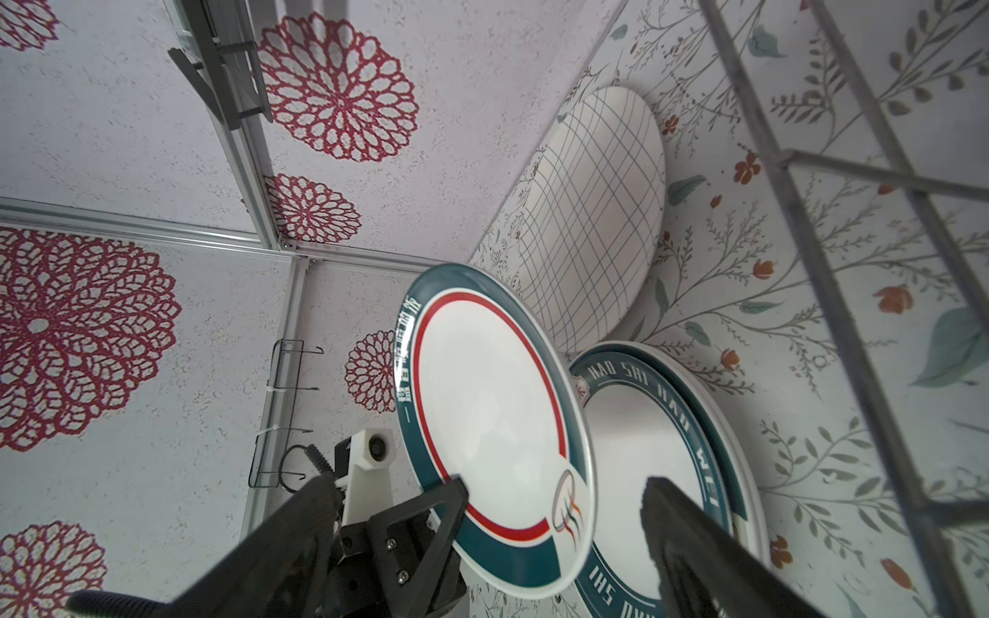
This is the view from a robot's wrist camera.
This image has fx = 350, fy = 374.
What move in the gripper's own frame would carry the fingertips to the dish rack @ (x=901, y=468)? Shift 0.177 metres to the right, 0.039 metres down and 0.043 metres forward.
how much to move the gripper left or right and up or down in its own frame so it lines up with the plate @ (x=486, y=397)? The alignment correction needed for the plate @ (x=486, y=397) in the tool frame is 0.004 metres to the left and 0.056 metres down.
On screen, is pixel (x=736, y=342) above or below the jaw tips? In the photo, pixel (x=736, y=342) is above the jaw tips.
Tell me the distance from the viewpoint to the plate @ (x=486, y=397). Roughly 0.213 metres from the viewpoint.
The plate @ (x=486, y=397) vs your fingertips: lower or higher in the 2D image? The plate @ (x=486, y=397) is higher in the 2D image.
